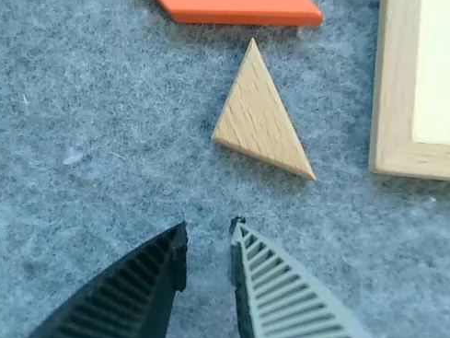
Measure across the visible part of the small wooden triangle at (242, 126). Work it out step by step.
Physical span ≈ 2.4 cm
Edges: (213, 140), (284, 108)
Span in pixels = √((284 - 213)² + (140 - 108)²) = 78 px
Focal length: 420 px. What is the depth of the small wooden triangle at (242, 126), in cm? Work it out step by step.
Distance from the camera = focal length · physical span / span in pixels = 420 · 2.4 / 78 = 12.9 cm
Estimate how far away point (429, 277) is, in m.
0.125
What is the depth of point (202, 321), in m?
0.134
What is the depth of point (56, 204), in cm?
14.5
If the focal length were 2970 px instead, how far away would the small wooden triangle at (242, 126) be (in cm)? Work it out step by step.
Distance from the camera = focal length · physical span / span in pixels = 2970 · 2.4 / 78 = 91.4 cm
